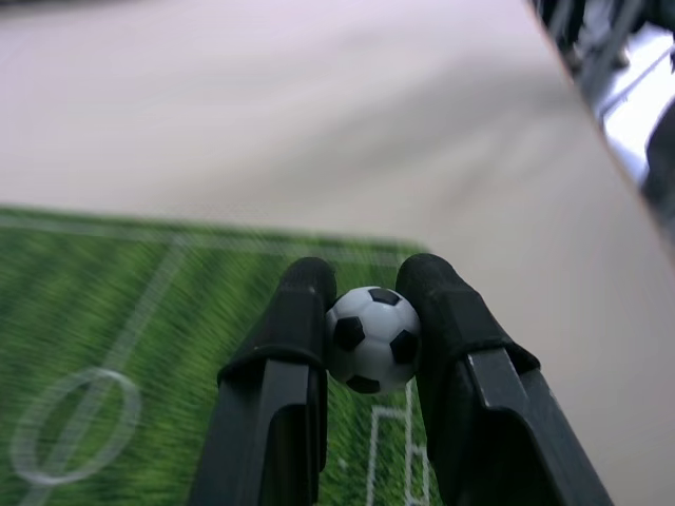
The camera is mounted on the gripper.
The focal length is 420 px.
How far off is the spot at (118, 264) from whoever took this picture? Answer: ~0.197 m
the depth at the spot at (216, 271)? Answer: ~0.191 m
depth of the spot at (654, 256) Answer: ~0.188 m
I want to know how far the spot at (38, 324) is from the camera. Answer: ~0.172 m
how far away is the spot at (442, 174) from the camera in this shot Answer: ~0.243 m
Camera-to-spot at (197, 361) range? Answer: ~0.155 m
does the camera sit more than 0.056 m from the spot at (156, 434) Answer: Yes
